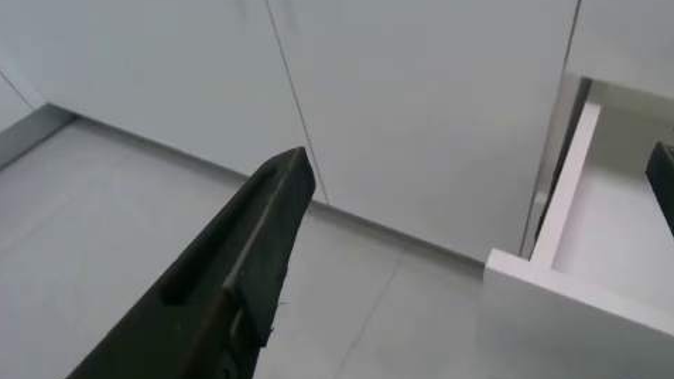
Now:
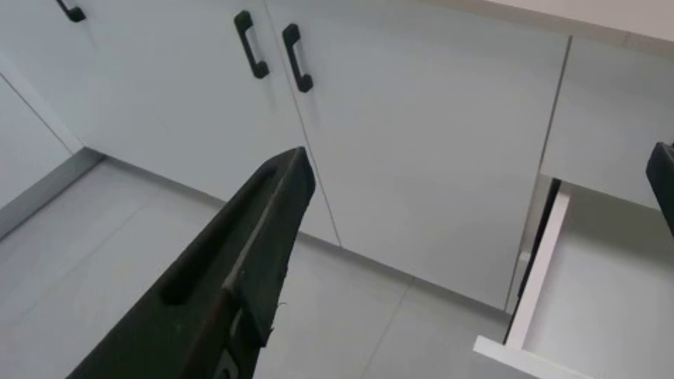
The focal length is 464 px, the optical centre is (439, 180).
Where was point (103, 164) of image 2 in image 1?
[72, 126]
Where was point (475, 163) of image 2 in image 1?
[483, 67]
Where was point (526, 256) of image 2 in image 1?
[542, 197]
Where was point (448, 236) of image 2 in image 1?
[451, 179]
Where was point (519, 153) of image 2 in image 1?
[538, 45]
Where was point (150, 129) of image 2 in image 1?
[113, 69]
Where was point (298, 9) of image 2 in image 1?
out of view
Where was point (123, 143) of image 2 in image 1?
[87, 92]
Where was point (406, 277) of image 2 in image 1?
[403, 244]
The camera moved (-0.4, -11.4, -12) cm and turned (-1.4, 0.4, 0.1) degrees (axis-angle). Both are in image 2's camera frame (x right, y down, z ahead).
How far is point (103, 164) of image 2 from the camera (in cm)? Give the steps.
Match in image 1: (72, 126)
Lens distortion: small
Without the rotation = (72, 126) rotated by (1.4, -0.4, -0.1) degrees = (65, 115)
Shift in y = 115 - 164 = -49 px
Pixels from centre = 115 - 180 = -65 px
Depth = (focal length * move down - pixels from centre * move ahead) / shift = (464 * (-11.4) - (-65) * (-12)) / (-49) = (-5289.6 - 780) / (-49) = -6069.6 / (-49) = 123.9 cm
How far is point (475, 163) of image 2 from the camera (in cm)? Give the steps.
Match in image 1: (483, 67)
Lens distortion: small
Without the rotation = (483, 67) rotated by (1.4, -0.4, -0.1) degrees = (480, 55)
Shift in y = 55 - 163 = -108 px
Pixels from centre = 55 - 180 = -125 px
Depth = (focal length * move down - pixels from centre * move ahead) / shift = (464 * (-11.4) - (-125) * (-12)) / (-108) = (-5289.6 - 1500) / (-108) = -6789.6 / (-108) = 62.9 cm
